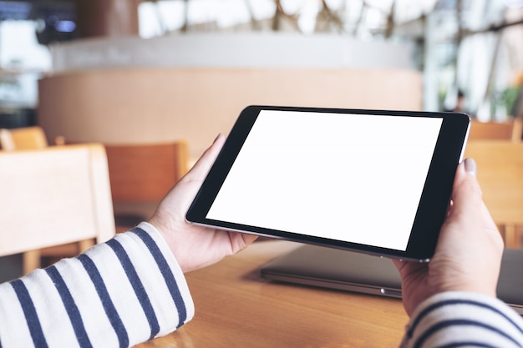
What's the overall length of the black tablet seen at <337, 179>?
~18.8 centimetres.

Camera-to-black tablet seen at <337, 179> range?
~60.0 centimetres.

